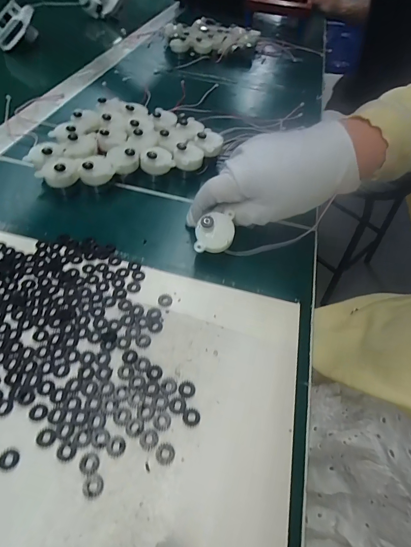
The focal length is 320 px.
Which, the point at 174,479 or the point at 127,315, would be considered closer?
the point at 174,479

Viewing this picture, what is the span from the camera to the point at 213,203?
27.4 centimetres

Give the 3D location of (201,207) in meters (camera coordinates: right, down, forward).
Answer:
(-0.004, -0.058, 0.281)

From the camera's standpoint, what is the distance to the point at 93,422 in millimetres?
193

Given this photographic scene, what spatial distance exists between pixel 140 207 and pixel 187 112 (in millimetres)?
179

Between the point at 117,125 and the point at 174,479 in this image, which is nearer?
the point at 174,479

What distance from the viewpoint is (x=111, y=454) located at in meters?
0.184

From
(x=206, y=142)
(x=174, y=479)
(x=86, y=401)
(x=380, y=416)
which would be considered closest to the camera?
(x=174, y=479)

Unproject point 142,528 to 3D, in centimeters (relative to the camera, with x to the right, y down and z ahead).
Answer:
(-3.2, 12.9, 16.5)

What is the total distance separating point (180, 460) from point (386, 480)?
6.00 inches

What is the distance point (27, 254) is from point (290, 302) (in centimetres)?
22.0

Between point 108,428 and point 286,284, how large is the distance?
0.554ft

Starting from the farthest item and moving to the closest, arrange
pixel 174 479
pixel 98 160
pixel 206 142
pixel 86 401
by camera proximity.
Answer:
1. pixel 206 142
2. pixel 98 160
3. pixel 86 401
4. pixel 174 479

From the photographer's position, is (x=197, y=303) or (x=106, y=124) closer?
(x=197, y=303)

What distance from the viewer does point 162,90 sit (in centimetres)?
52.9

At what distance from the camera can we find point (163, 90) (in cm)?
52.8

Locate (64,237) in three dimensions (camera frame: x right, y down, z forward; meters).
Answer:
(-0.125, -0.032, 0.281)

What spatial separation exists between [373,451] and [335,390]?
0.190 feet

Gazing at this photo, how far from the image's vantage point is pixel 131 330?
0.232m

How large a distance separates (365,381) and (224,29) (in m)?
0.651

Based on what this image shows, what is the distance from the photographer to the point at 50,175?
297 mm

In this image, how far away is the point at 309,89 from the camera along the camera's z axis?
519 millimetres

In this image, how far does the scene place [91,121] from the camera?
1.179ft
